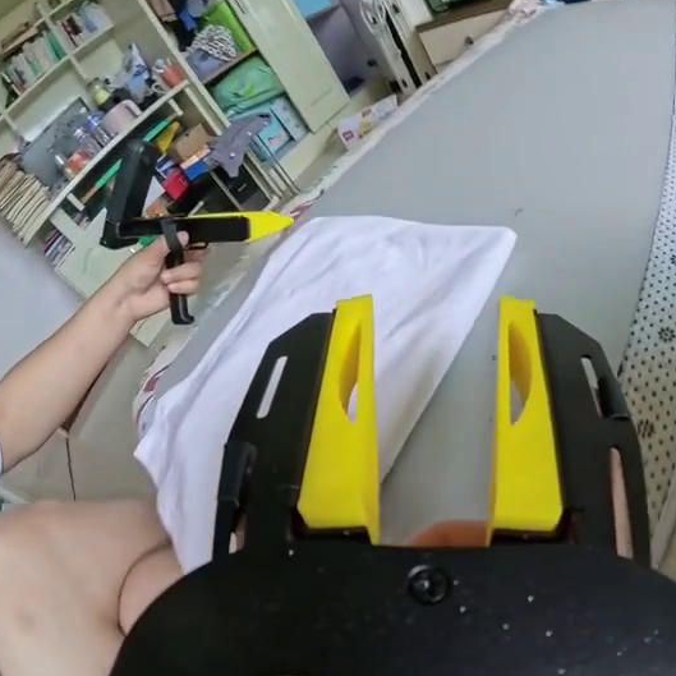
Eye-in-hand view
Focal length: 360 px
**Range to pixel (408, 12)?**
134.0 cm

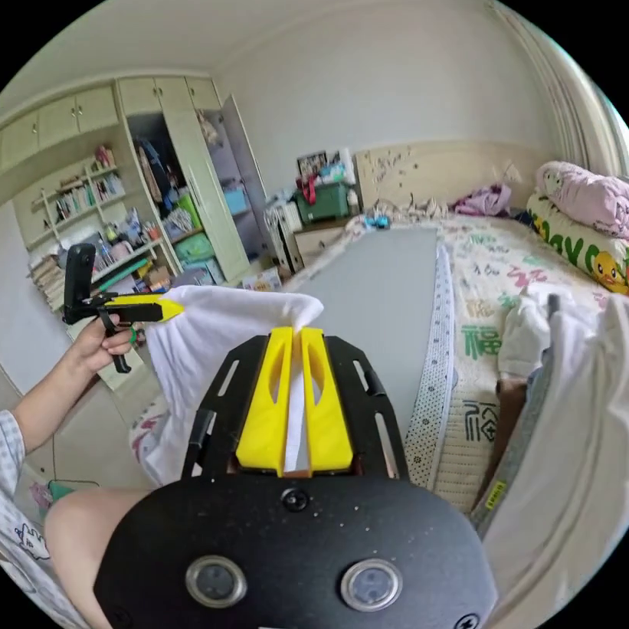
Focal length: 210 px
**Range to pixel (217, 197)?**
208.5 cm

